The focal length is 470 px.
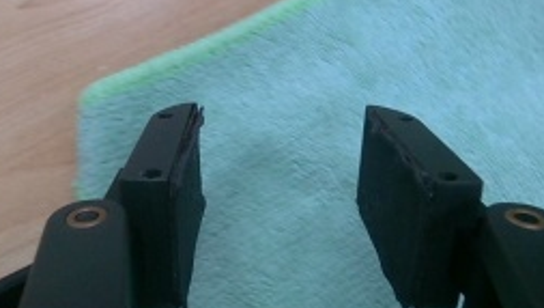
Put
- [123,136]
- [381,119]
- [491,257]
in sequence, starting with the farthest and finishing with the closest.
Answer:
[123,136]
[381,119]
[491,257]

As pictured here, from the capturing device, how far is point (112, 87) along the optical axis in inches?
5.16

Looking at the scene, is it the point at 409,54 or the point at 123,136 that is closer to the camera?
the point at 123,136

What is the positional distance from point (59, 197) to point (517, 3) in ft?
0.53

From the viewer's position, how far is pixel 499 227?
0.07m

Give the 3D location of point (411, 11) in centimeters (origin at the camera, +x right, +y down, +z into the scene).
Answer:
(4.7, -4.8, 15.9)

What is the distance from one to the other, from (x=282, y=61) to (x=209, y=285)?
2.76 inches

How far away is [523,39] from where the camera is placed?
0.514 feet

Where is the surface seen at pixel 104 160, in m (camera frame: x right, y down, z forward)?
(-0.043, 0.002, 0.117)

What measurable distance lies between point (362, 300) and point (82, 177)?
77 mm

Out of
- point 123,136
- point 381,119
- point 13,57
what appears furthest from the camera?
point 13,57

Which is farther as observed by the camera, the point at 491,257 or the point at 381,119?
the point at 381,119

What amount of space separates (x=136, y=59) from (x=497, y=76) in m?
0.11

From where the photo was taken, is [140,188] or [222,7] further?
[222,7]

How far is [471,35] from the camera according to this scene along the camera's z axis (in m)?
0.16

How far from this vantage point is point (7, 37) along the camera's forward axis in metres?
0.14

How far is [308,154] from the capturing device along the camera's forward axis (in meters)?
0.12

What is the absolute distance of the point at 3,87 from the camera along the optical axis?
0.14m

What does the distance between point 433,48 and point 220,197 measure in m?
0.09

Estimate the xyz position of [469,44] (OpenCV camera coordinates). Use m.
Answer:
(0.064, -0.036, 0.154)

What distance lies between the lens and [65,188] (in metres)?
0.12

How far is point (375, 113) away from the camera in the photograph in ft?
0.33

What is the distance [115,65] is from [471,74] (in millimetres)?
111
